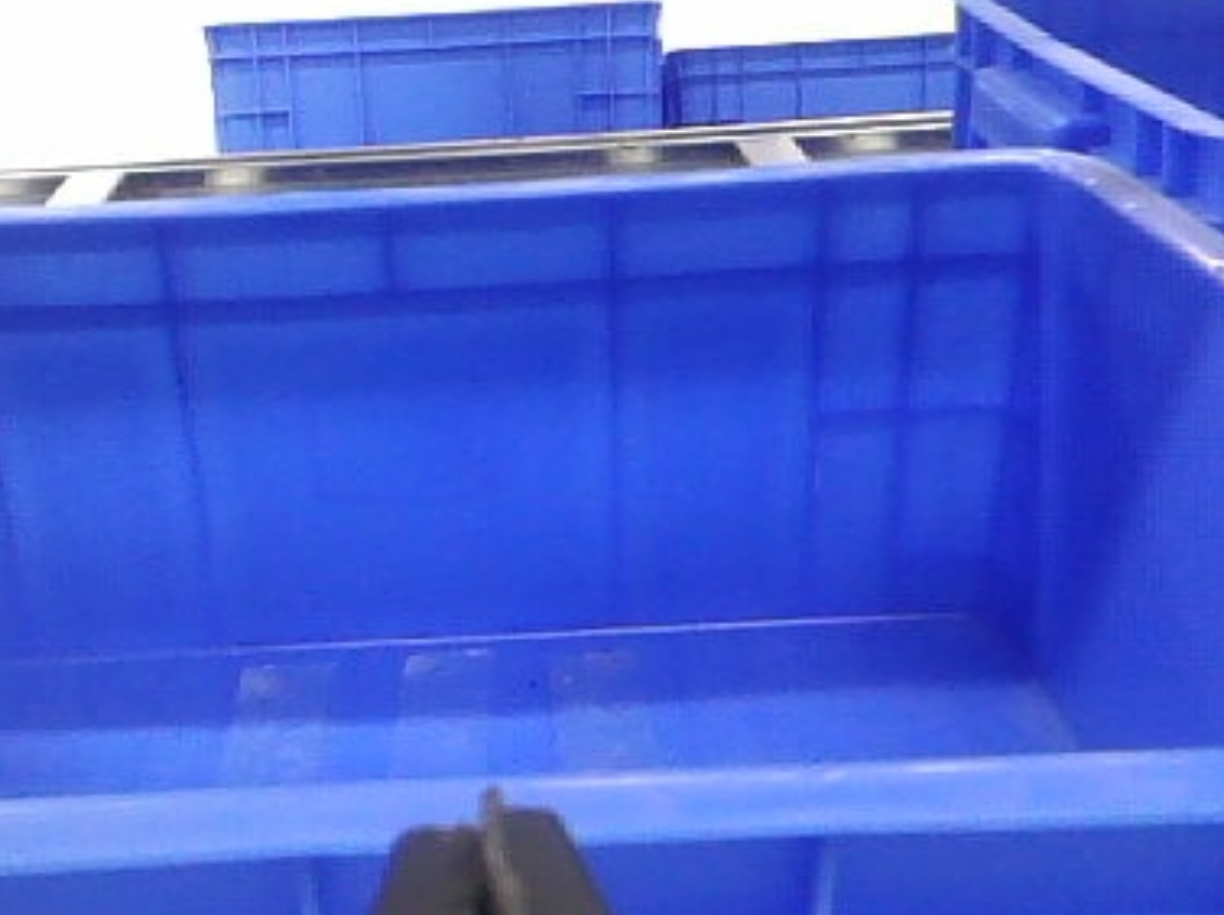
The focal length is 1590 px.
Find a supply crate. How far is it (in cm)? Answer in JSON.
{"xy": [501, 69], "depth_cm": 150.9}
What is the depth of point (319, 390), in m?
0.51
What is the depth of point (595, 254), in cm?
49.5
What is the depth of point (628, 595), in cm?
54.7
